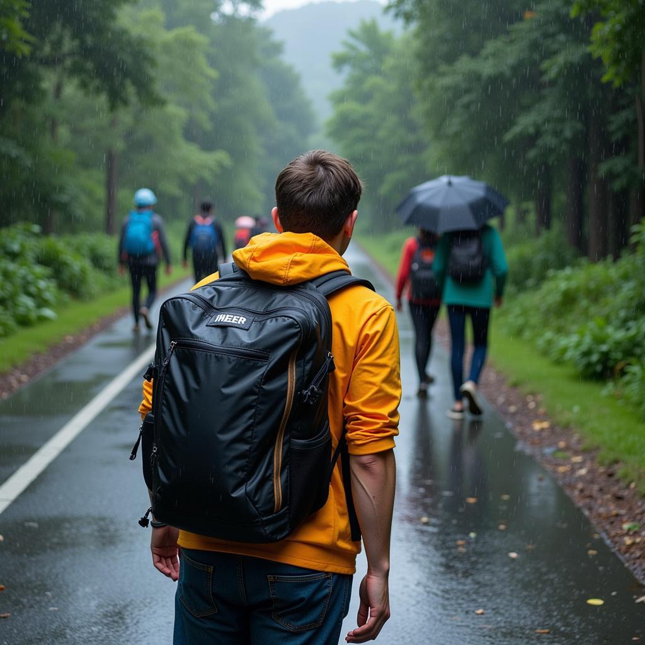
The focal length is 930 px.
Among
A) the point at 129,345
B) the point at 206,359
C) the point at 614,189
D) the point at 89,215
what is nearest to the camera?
the point at 206,359

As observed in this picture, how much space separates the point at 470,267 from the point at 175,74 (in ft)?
110

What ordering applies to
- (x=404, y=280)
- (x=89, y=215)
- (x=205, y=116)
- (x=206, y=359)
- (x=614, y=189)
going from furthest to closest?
(x=205, y=116), (x=89, y=215), (x=614, y=189), (x=404, y=280), (x=206, y=359)

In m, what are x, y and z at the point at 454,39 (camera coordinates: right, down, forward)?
(3.39, -7.27, 23.91)

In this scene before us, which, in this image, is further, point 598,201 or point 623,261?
point 598,201

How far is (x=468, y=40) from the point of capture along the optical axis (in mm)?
23594

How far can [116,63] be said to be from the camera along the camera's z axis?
68.8ft

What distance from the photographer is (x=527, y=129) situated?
1914 centimetres

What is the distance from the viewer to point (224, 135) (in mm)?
63094

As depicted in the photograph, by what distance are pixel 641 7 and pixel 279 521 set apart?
7.23 metres

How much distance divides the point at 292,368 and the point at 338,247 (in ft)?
1.59

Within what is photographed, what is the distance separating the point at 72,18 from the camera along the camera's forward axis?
66.4 ft

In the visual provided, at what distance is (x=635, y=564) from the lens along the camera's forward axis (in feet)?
16.2

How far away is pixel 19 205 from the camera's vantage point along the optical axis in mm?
22781

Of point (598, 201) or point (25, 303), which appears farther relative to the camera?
point (598, 201)

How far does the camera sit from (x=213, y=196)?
63156 mm

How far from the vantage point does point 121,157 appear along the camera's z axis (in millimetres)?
41719

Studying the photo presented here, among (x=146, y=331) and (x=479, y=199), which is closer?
(x=479, y=199)

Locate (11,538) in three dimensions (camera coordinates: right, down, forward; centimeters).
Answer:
(-174, 120, 519)

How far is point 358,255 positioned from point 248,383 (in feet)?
160

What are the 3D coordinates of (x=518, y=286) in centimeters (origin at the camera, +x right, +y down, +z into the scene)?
(428, -79, 2030)

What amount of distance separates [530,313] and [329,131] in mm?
57565

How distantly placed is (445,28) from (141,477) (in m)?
19.8
